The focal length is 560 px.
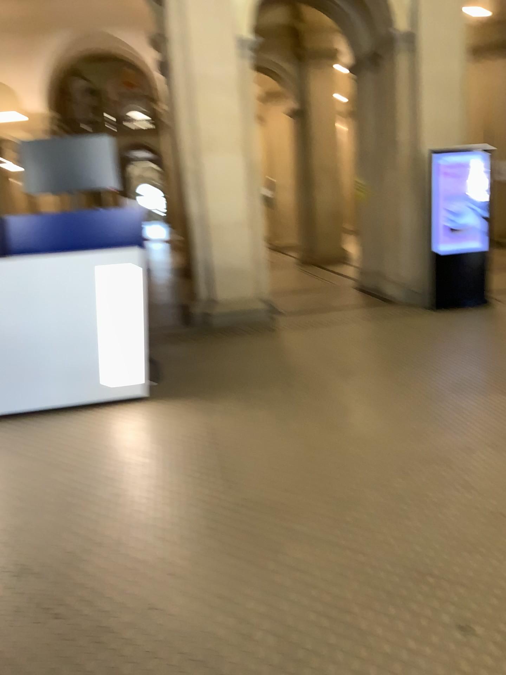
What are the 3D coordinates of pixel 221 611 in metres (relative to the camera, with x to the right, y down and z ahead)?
(-0.12, 0.99, 2.02)

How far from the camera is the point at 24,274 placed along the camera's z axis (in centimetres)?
399

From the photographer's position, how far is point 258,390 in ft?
14.1

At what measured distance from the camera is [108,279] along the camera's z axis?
13.5 ft

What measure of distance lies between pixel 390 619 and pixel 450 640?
0.20 meters

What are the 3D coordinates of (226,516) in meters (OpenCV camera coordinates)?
(-0.13, 0.84, 2.62)

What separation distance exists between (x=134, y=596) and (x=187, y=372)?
284cm

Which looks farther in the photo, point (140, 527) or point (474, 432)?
point (474, 432)

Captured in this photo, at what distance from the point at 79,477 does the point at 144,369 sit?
1.35m

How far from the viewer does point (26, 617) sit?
2.07 metres

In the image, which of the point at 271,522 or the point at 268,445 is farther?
the point at 268,445

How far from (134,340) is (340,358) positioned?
1805 mm

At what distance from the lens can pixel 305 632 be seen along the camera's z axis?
1.88 metres

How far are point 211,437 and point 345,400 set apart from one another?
102 cm

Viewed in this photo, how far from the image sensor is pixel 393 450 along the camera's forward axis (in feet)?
10.3

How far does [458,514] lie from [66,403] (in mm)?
2932

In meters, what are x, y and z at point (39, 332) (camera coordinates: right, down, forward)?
(-1.56, -0.02, 4.09)

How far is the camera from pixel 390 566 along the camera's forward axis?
217 cm

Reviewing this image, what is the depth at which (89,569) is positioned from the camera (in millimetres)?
2309

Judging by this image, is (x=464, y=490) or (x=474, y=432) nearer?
(x=464, y=490)

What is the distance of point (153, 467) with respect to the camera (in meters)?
3.19
